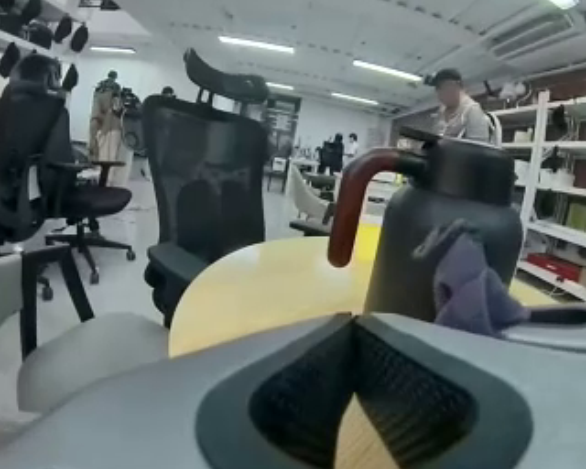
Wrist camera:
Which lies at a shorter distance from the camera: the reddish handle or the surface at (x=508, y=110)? the reddish handle
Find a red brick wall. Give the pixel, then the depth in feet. not in frame
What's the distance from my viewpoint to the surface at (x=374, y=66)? 12.3 feet
